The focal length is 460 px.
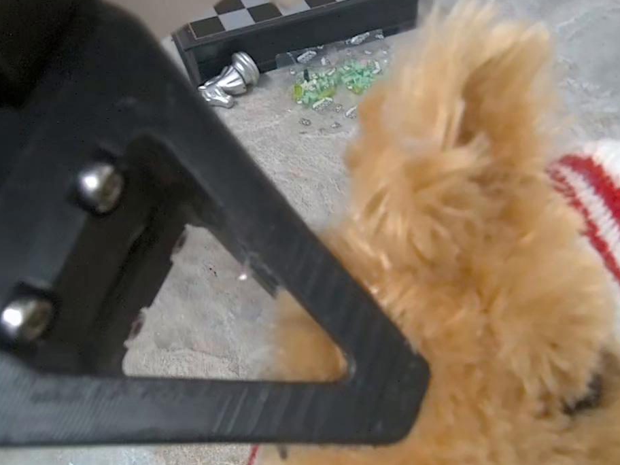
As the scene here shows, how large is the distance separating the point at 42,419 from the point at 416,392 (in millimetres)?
58

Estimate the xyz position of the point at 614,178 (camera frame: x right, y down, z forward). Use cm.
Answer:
(7.7, -1.2, 11.2)

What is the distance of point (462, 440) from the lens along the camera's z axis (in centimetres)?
7.5

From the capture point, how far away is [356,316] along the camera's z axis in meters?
0.08

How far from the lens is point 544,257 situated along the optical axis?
83mm

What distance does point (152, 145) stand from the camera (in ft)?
0.25

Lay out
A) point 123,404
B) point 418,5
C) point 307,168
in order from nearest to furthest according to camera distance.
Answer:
1. point 123,404
2. point 307,168
3. point 418,5

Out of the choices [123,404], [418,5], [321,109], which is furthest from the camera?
[418,5]

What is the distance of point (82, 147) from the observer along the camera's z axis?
72mm

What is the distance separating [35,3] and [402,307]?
69 millimetres

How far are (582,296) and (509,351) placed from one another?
0.056ft

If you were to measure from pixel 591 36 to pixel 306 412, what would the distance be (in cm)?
54.1

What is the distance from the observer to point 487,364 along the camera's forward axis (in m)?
0.08

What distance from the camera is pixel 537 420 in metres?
0.08

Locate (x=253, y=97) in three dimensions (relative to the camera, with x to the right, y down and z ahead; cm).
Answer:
(-5.0, -11.2, 44.6)

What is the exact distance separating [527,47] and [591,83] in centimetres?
42.3

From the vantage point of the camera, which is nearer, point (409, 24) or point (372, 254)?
point (372, 254)

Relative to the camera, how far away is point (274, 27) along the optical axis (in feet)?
1.47

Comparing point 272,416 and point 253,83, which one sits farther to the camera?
point 253,83

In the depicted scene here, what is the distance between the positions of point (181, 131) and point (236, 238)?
0.059ft

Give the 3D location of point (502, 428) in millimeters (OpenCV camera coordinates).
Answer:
(34, 33, 76)

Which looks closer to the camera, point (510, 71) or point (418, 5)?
point (510, 71)

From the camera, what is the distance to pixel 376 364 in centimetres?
7.8
